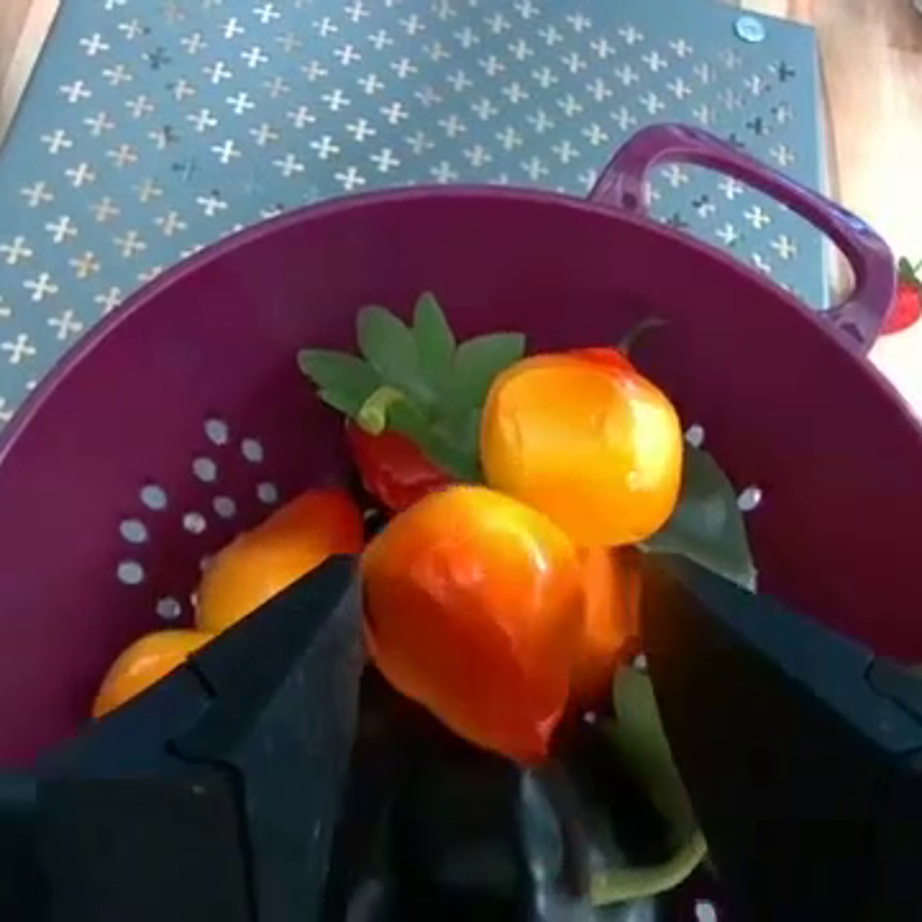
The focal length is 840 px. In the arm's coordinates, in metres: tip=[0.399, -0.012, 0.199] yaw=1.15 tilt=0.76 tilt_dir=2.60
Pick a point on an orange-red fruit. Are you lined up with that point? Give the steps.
Orange-red fruit: at (472, 615)
Where the gripper would land if it went straight down: (522, 597)
Error right in the image ≈ -0.008 m
Error up in the image ≈ -0.005 m
Image right, in the arm's axes = (cos(yaw), sin(yaw)) = (cos(1.15), sin(1.15)) = (0.408, 0.913)
Image up, in the arm's axes = (-sin(yaw), cos(yaw)) = (-0.913, 0.408)
Move = error right · image right + error up · image up = -0.008 · (0.408, 0.913) + (-0.005) · (-0.913, 0.408) = (0.001, -0.009) m
Goal = tip + move = (0.399, -0.012) + (0.001, -0.009) = (0.400, -0.021) m
Length of the move = √(0.001² + (-0.009)²) = 0.009 m
Lined up (within 0.02 m)? 0.009 < 0.02, so yes
